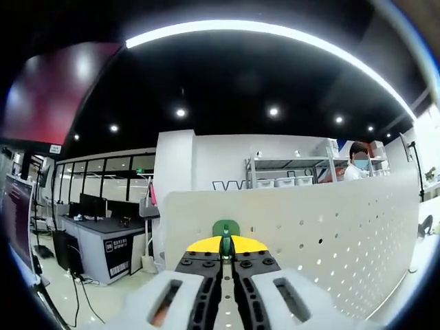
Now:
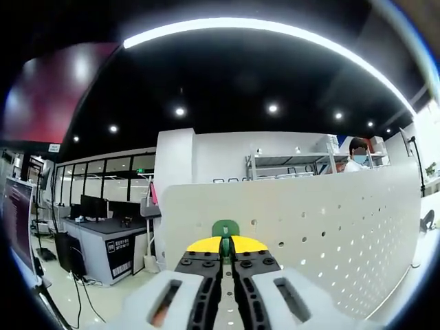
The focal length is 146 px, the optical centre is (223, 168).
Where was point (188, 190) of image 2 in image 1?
[188, 197]
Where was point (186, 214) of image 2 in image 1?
[187, 219]
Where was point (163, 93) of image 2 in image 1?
[165, 93]
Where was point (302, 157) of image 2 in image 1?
[302, 161]
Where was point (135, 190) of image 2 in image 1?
[134, 189]
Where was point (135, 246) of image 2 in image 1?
[133, 246]
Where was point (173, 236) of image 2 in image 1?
[173, 241]
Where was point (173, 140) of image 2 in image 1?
[173, 141]
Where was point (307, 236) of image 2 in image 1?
[304, 242]
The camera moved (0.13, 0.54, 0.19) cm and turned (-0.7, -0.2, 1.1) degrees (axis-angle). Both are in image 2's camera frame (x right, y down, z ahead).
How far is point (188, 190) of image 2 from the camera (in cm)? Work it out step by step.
Match in image 1: (188, 197)
Lens distortion: small
Corrected for the turn = (188, 197) rotated by (0.7, 0.2, -1.1) degrees = (189, 196)
Shift in y = 196 − 190 = 6 px, too small to triangulate
Depth ≈ 13.4 cm
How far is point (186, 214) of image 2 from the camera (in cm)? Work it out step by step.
Match in image 1: (187, 219)
Lens distortion: small
Corrected for the turn = (187, 219) rotated by (0.7, 0.2, -1.1) degrees = (189, 218)
Shift in y = 218 − 214 = 4 px, too small to triangulate
Depth ≈ 12.8 cm
